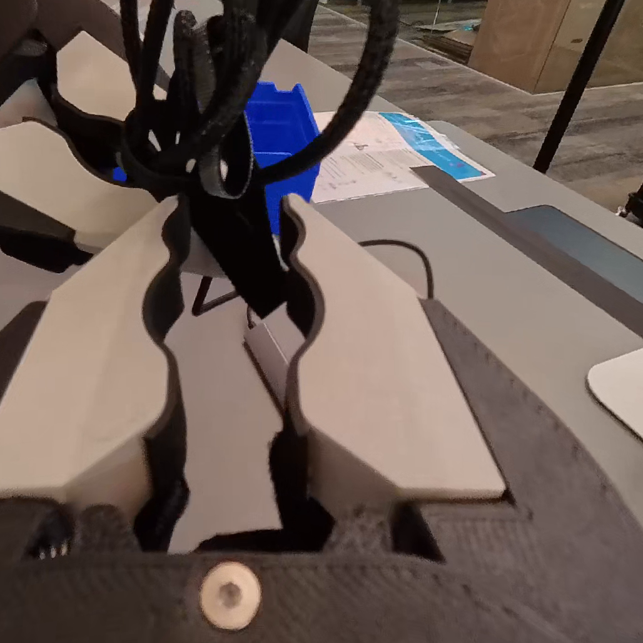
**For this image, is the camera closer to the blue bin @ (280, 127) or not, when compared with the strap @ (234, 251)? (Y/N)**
N.

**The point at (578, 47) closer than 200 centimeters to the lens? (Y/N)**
N.

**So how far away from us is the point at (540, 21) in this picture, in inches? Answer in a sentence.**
The estimated depth of the point at (540, 21) from the camera is 119.1 inches.

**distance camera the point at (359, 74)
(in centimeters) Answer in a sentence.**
The range from the camera to the point at (359, 74) is 8.3 centimeters.

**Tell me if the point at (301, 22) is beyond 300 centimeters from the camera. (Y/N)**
N.

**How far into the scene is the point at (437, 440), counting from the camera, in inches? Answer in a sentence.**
The point at (437, 440) lies at roughly 3.0 inches from the camera.

